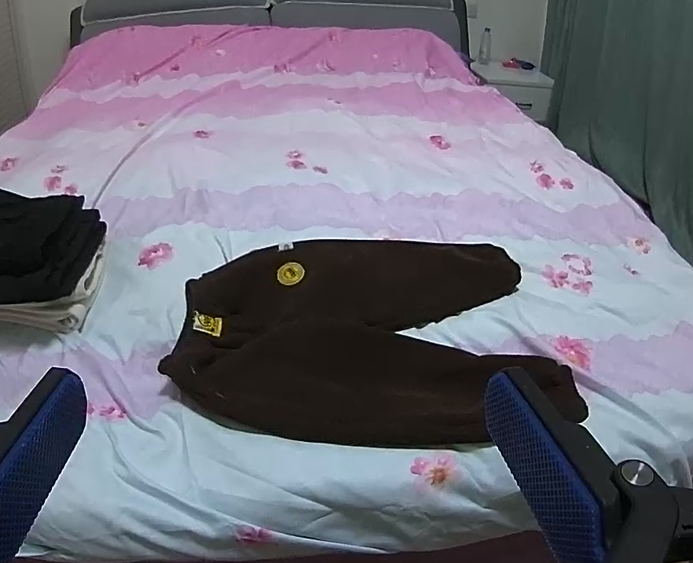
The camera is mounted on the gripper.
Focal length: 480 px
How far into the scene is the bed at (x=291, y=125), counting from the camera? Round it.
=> 117 cm
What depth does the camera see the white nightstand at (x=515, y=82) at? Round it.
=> 230 cm
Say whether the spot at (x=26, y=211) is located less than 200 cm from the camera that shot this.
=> Yes
